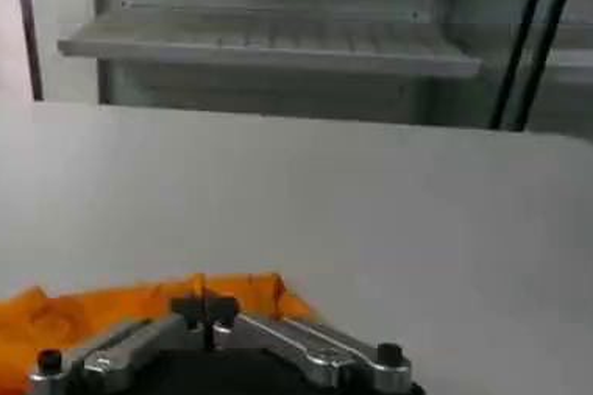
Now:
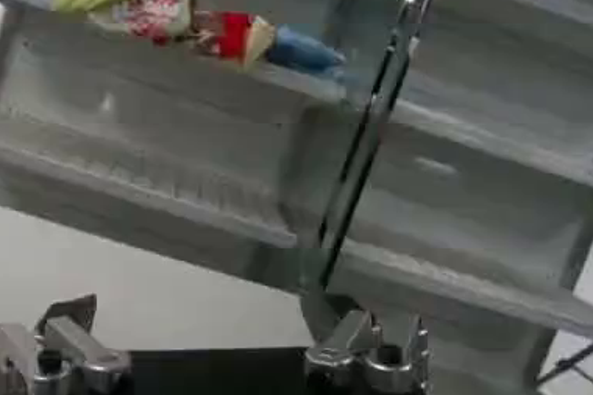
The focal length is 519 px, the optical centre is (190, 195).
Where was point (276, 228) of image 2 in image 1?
[453, 57]
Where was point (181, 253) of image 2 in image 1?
[336, 111]
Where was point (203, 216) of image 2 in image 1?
[361, 64]
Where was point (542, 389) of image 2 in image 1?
out of view
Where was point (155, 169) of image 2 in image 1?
[291, 25]
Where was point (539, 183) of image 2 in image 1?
out of view
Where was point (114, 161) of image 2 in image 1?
[246, 29]
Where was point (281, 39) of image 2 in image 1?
out of view
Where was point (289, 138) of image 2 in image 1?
out of view
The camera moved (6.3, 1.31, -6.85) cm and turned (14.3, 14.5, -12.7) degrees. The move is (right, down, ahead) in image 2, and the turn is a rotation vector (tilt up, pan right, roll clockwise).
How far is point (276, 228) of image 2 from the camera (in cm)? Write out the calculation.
Same point in image 1: (453, 57)
Lens distortion: small
Corrected for the turn = (453, 57) rotated by (-14.3, -14.5, 12.7) degrees = (308, 236)
Shift in x = 308 − 276 = 32 px
Pixels from centre = 308 − 190 = 118 px
Depth = (focal length × move right − pixels from centre × move ahead) / shift = (519 × 6.3 − 118 × (-6.85)) / 32 = (3269.7 − (-808.3)) / 32 = 4078 / 32 = 127.4 cm
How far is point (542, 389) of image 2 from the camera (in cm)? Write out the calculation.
Same point in image 1: out of view, so can't triangulate
Depth by eye ≈ 158.4 cm
